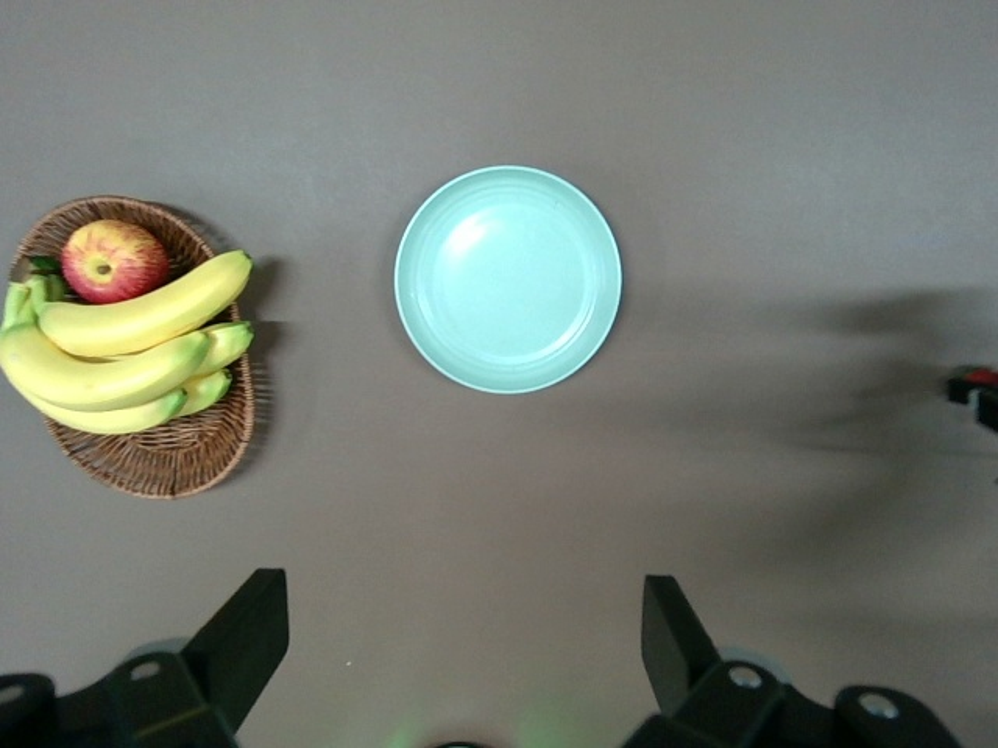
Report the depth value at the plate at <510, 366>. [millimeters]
561 mm.
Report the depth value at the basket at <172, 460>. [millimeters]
589 mm.
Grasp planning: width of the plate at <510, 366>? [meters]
0.200 m.
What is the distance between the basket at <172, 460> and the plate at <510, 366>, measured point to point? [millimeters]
345 mm.
